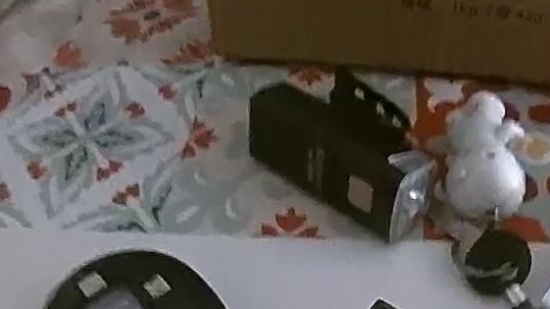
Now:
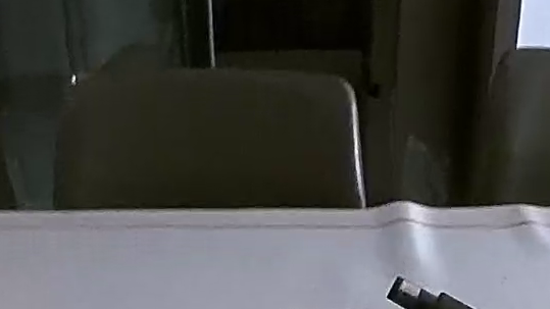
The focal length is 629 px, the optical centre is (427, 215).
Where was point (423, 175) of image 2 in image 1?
out of view
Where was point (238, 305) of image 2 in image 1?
out of view
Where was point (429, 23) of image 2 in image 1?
out of view
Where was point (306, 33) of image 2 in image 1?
out of view
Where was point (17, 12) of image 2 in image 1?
out of view
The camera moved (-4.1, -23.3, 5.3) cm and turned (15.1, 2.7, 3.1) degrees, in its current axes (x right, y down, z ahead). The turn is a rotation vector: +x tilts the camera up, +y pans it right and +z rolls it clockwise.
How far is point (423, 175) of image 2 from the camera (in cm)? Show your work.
Same point in image 1: out of view, so can't triangulate
Depth ≈ 180.0 cm
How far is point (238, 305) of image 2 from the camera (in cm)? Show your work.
Same point in image 1: out of view, so can't triangulate
Depth ≈ 50.0 cm
